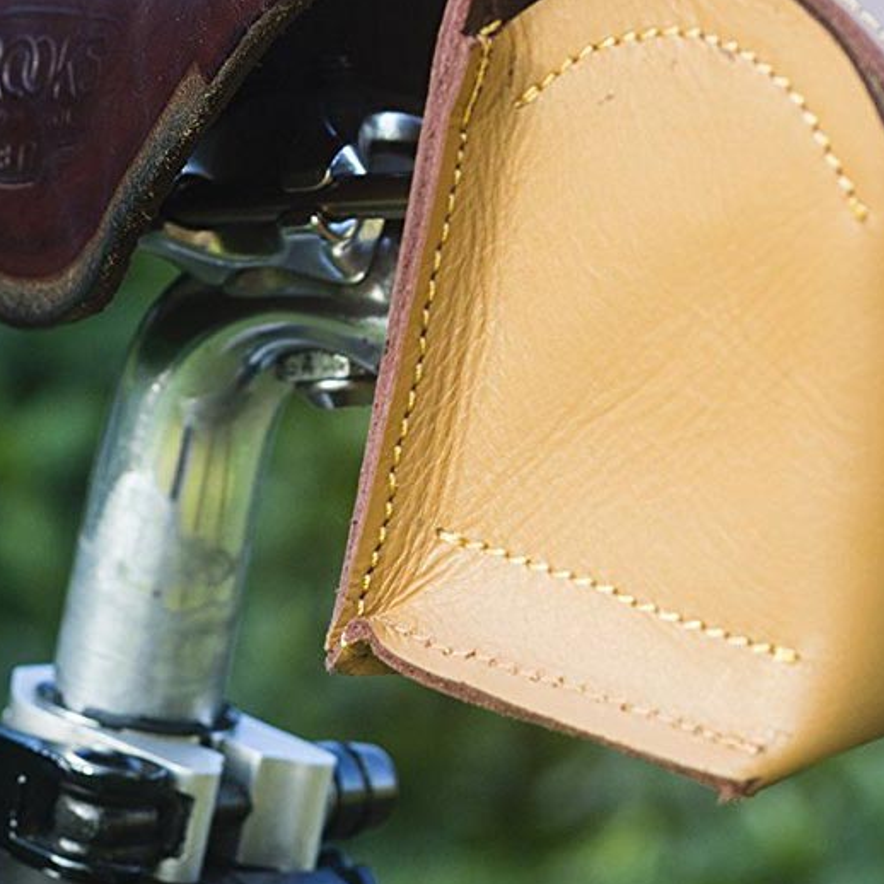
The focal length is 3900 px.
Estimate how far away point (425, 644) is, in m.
0.494
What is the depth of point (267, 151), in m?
0.549
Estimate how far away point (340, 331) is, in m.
0.560
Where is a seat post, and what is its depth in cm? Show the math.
Pixel: (188, 494)
Edge pixels: (103, 719), (273, 296)
Size in pixels = √((273 − 103)² + (719 − 296)²) = 456 px
True size ≈ 6.8 cm
Distance = focal length × true size ÷ size in pixels = 3900 × 6.8 ÷ 456 = 58.2 cm
